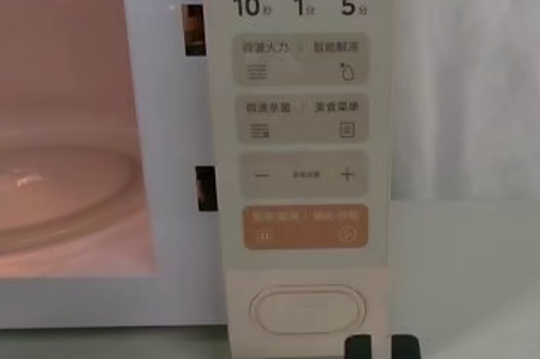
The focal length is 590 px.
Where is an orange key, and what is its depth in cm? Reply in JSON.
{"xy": [307, 226], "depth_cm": 27.8}
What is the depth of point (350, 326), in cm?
29.9
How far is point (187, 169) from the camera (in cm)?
26.8
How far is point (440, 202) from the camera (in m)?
0.52
